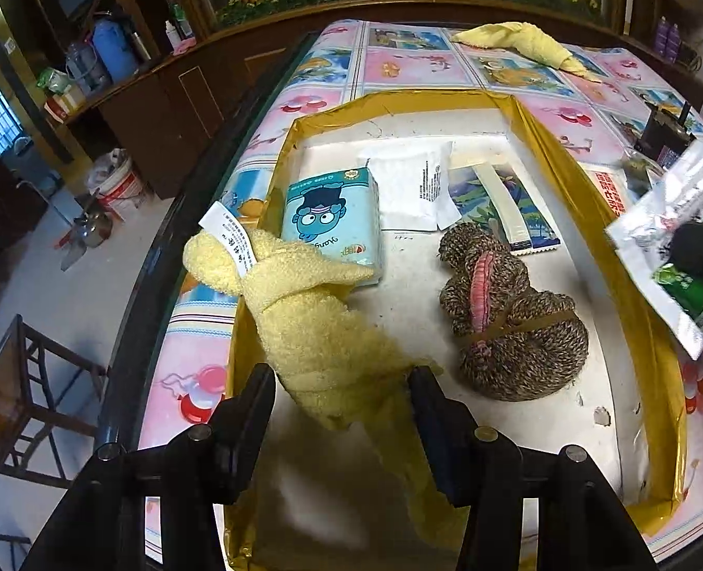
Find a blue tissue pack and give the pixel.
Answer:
(332, 219)

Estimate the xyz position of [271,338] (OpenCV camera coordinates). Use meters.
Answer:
(-0.028, 0.019, 0.110)

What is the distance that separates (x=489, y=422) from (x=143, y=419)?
0.636ft

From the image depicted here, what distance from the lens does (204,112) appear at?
1.20m

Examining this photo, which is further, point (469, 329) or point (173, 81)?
point (173, 81)

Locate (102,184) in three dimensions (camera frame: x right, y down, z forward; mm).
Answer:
(-1297, -548, 1248)

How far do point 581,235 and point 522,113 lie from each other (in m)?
0.11

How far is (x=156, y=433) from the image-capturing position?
0.478 ft

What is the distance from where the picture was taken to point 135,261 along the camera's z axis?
1326 millimetres

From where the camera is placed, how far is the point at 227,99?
47.68 inches

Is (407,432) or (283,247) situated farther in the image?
(283,247)

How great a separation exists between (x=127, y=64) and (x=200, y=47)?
397 mm

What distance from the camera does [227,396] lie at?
0.377 ft

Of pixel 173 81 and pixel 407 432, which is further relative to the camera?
pixel 173 81

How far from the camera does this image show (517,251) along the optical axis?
6.70 inches

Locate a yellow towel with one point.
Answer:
(303, 315)

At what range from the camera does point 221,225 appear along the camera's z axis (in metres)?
0.13

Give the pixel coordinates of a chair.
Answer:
[27, 399]

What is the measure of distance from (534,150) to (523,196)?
50 millimetres

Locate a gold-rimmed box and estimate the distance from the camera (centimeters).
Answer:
[542, 133], 17.9 centimeters

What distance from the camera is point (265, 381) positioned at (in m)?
0.10
